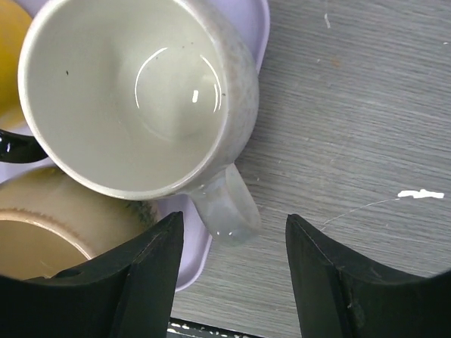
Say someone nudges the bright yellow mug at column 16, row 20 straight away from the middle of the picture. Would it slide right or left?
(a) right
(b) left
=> b
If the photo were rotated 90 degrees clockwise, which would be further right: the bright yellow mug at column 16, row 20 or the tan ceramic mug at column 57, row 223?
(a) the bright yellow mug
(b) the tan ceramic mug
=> a
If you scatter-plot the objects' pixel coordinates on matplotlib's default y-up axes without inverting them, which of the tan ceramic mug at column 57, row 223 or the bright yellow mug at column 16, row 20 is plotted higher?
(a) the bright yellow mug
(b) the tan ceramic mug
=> b
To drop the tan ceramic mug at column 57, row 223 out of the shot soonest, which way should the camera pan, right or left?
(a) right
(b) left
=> a
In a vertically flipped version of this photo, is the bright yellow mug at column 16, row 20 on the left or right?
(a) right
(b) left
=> b
